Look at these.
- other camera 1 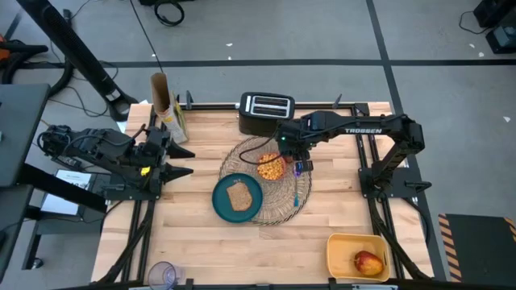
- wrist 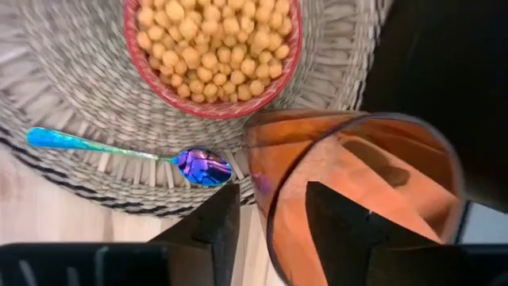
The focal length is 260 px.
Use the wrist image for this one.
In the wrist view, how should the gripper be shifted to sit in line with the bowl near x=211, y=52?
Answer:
Left 0.040 m; up 0.053 m.
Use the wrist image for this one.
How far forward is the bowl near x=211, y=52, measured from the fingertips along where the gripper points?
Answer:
0.102 m.
